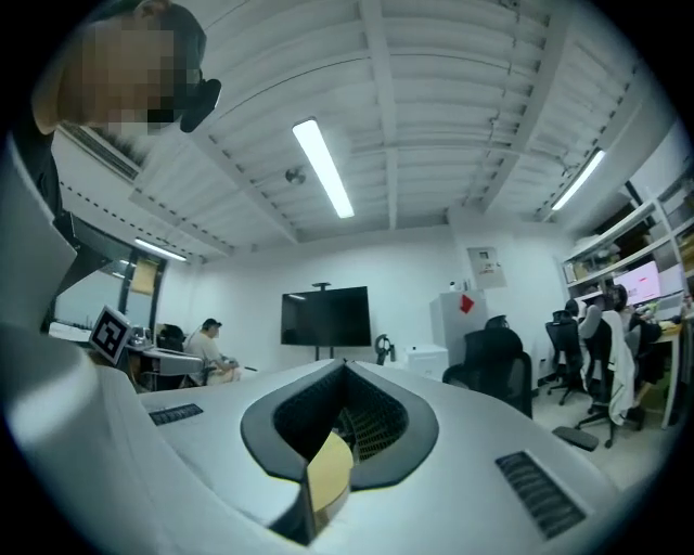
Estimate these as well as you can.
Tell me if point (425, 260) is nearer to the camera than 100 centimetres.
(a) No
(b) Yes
a
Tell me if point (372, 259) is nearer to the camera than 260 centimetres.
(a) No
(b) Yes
a
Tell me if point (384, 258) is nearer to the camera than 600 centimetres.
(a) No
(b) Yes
b
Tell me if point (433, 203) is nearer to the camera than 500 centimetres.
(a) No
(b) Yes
b
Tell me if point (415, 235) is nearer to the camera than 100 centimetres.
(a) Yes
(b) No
b
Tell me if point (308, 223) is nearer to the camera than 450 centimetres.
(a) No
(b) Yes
b
